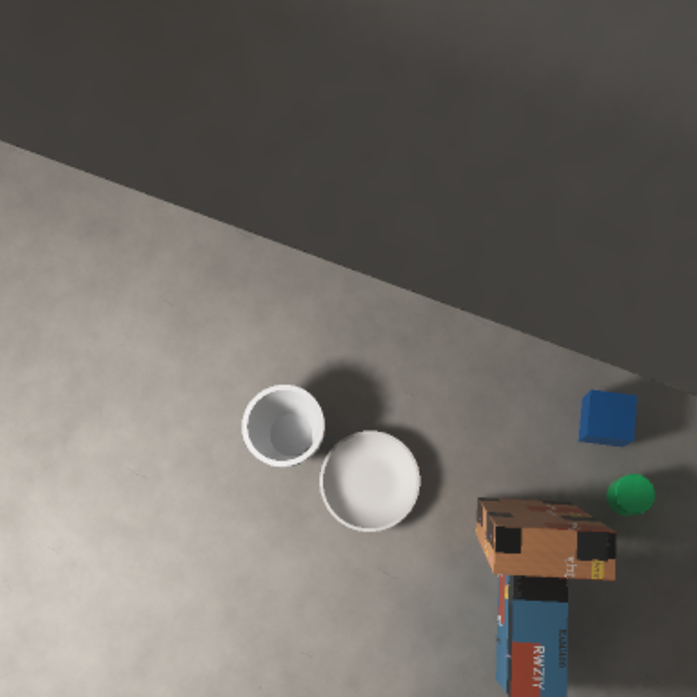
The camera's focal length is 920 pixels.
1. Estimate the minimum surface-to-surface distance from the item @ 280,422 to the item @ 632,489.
27.7 centimeters
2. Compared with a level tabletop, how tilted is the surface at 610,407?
0 degrees
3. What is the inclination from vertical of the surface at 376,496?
89 degrees
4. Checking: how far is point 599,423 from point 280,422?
31.0 centimeters
